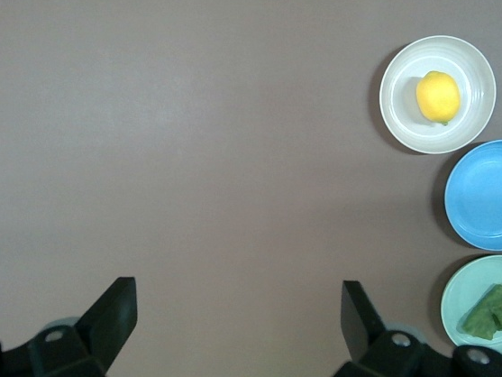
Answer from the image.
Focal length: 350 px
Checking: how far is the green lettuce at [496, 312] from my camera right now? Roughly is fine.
63cm

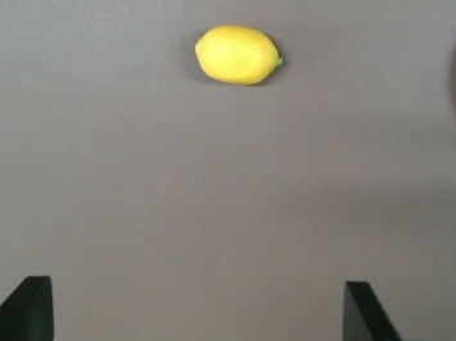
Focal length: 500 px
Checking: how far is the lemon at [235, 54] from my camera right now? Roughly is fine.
51cm

